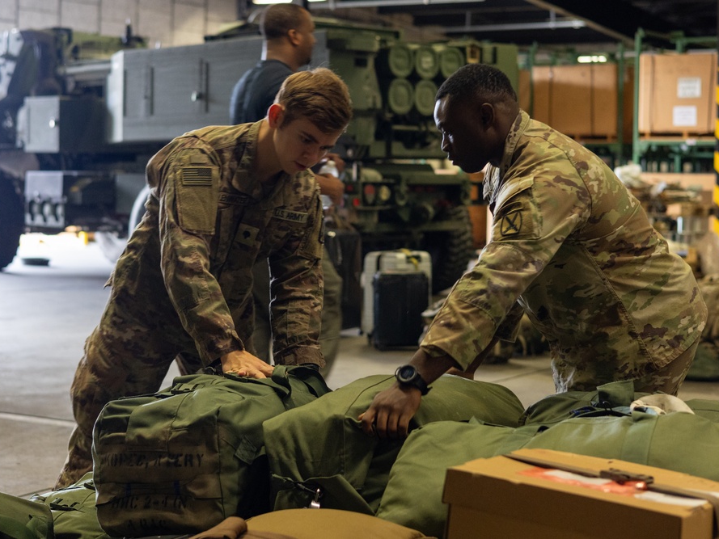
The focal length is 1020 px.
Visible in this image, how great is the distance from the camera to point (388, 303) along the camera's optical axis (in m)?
7.31

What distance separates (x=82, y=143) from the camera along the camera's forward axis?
1131 cm

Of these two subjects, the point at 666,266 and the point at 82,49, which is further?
the point at 82,49

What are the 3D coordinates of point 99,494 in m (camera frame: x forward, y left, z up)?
(2.23, 0.56, -0.49)

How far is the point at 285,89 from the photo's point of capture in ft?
8.84

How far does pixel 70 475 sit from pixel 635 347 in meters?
1.68

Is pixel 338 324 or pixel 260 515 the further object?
pixel 338 324

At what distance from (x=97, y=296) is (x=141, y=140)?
1.65 meters

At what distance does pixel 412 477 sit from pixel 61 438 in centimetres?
307

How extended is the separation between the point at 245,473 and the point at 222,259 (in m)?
0.89

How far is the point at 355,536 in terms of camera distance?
74.5 inches

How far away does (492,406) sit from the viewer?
2484 millimetres

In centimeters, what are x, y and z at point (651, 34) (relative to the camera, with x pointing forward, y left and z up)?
(1504, -430, 347)

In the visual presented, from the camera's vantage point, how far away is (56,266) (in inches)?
543

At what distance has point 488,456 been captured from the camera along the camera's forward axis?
202cm

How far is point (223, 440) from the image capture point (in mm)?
2176

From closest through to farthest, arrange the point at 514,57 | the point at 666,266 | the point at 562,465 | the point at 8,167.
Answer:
the point at 562,465 → the point at 666,266 → the point at 514,57 → the point at 8,167

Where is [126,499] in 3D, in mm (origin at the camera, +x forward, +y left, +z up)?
(2197, 500, -494)

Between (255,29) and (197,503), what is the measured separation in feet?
26.9

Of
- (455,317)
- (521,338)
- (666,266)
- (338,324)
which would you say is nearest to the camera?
(455,317)

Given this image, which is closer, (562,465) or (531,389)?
(562,465)

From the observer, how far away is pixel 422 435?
84.3 inches

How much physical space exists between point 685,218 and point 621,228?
6946 mm
